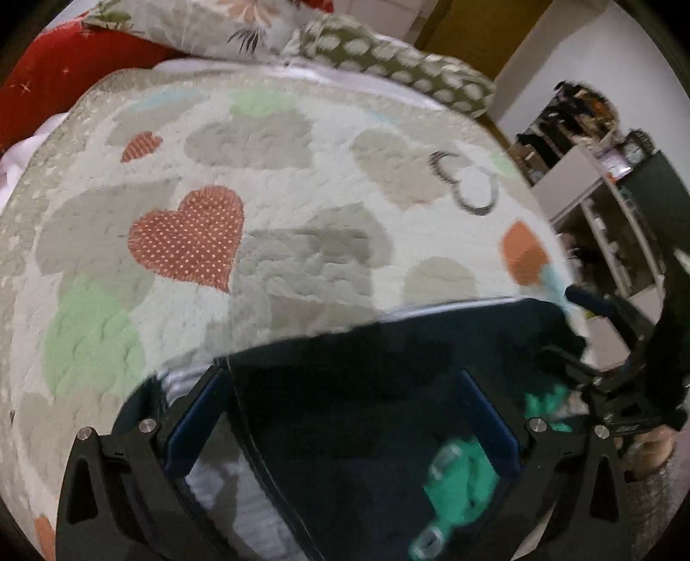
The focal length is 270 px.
camera range to the surface at column 228, row 442 - 115 millimeters
the surface at column 282, row 499 z distance from camera - 102 millimeters
heart-patterned quilt in frame - Yes
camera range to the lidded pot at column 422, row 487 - Lidded pot not visible
